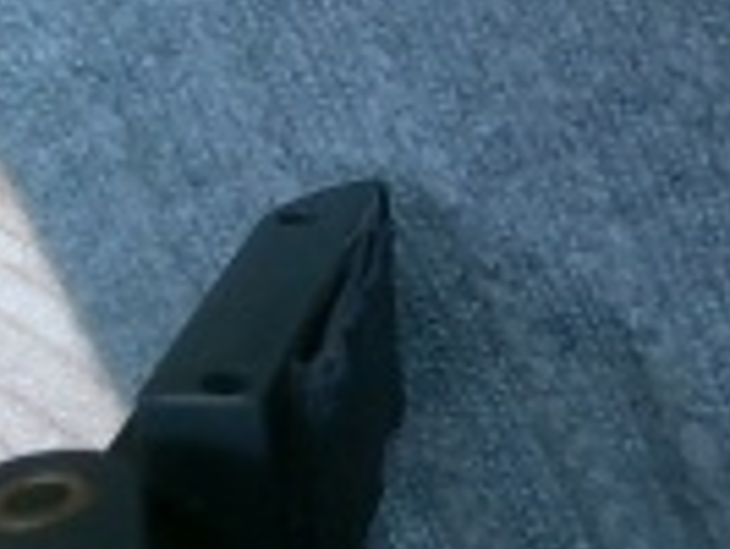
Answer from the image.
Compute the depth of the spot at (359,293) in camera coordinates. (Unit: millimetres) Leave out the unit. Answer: 84
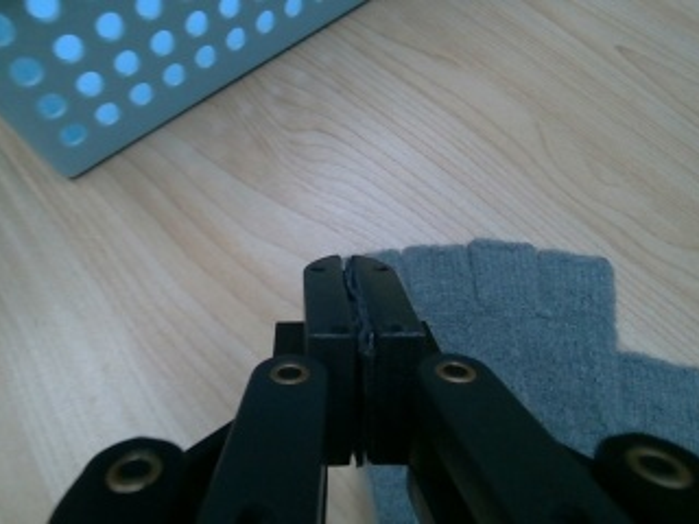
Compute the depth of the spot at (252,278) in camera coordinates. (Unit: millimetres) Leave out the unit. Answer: 171
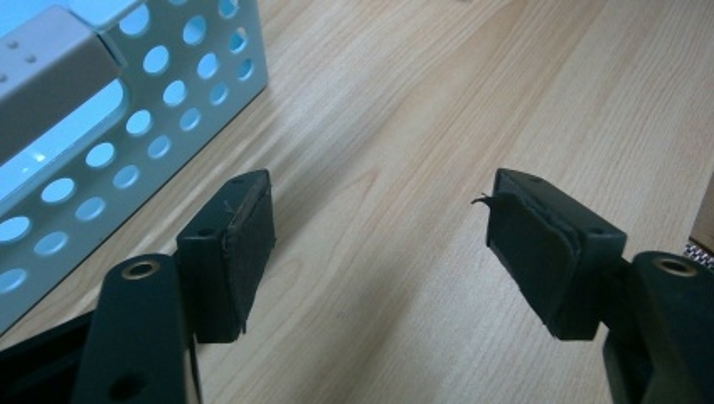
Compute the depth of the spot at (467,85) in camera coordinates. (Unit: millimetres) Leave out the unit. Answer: 179
